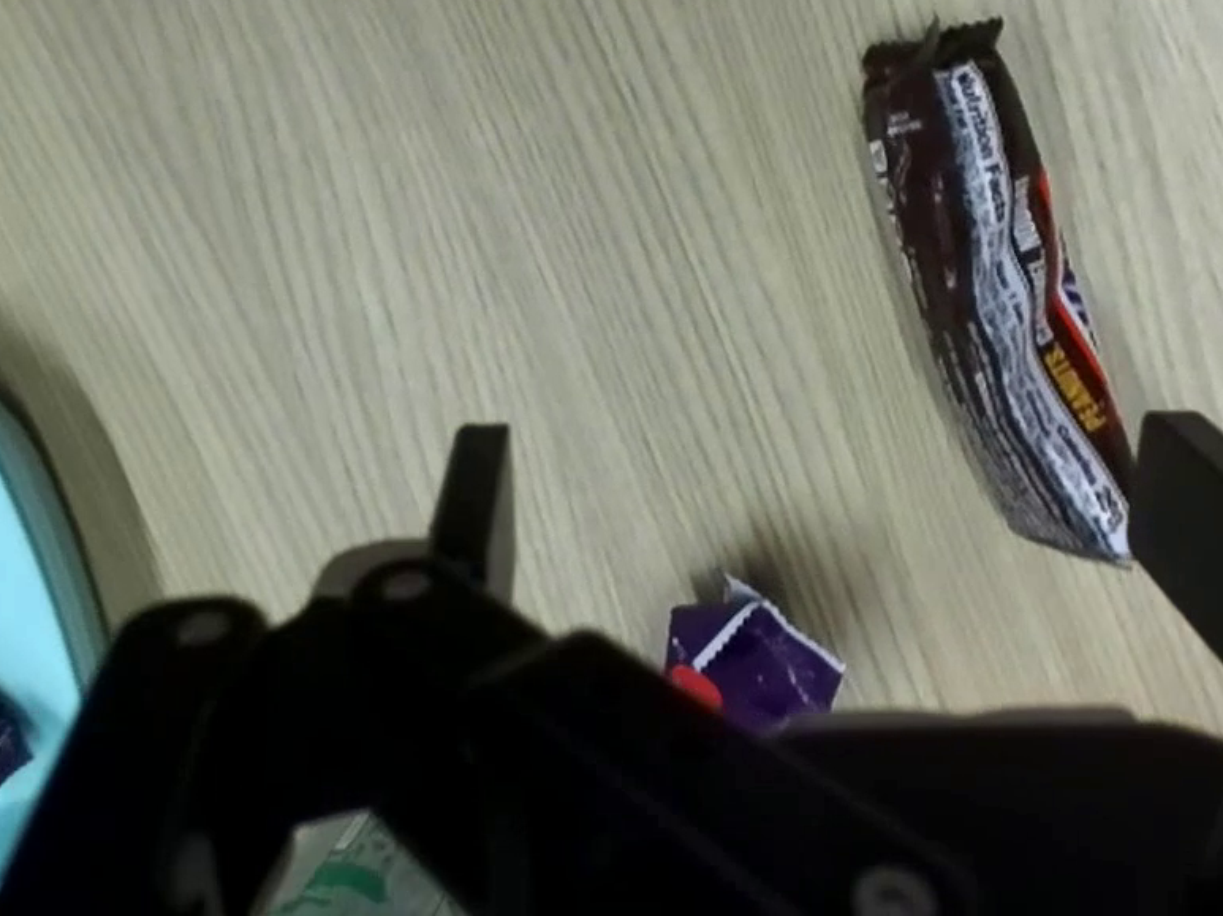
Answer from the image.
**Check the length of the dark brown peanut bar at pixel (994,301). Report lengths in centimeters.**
About 11.8 centimeters, I think.

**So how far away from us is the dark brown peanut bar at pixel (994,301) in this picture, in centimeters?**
24.8 centimeters from the camera.

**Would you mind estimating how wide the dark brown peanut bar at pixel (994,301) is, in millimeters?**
Around 37 millimeters across.

